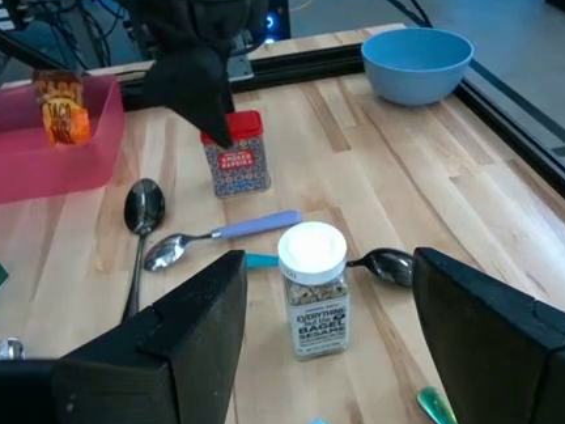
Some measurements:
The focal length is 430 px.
How much further from the lens than the point at (454, 186) is the point at (276, 156)?
75 mm
How far is the container seen at (239, 153) from me, looking through this camera?
454 mm
Distance between the point at (51, 33) and the point at (47, 207) please
1402 mm
Which is farther from the spot the photo was taken from, the point at (51, 33) or the point at (4, 115)?
The point at (51, 33)
The point at (505, 251) is how far from the camera?
391 mm
What distance is there between the point at (454, 186) and the container seen at (239, 153)?
239 mm
Depth estimate for the point at (47, 207), please.
507 mm
